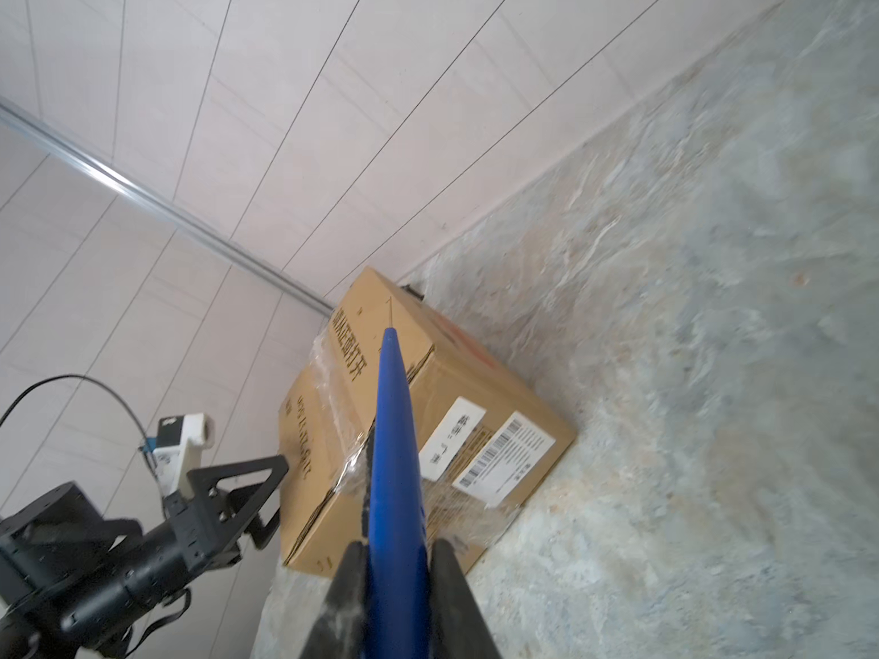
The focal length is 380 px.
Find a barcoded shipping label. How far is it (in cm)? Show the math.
Position in the image: (515, 449)
Edges: (474, 496), (536, 425)
Span in pixels = √((536 - 474)² + (496 - 425)²) = 94 px
True span ≈ 7.8 cm
Distance from the camera = focal length × true span / span in pixels = 380 × 7.8 / 94 = 31.5 cm
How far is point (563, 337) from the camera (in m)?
0.411
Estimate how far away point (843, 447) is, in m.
0.219
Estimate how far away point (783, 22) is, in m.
0.363
